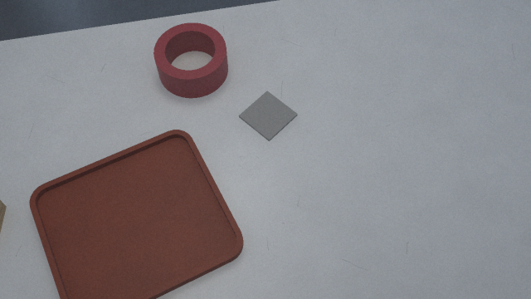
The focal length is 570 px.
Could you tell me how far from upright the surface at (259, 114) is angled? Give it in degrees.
About 90°
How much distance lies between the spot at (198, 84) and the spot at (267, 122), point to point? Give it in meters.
About 0.117 m
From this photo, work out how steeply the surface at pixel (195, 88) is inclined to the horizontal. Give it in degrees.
About 90°
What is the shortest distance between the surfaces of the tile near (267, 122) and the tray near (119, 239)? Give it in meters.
About 0.079 m
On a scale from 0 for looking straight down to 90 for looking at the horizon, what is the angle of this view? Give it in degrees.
About 30°
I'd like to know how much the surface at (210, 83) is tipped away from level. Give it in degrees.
About 90°
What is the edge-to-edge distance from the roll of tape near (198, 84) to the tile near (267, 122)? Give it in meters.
About 0.060 m
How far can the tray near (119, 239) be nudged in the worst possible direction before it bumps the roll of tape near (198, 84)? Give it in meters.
About 0.065 m
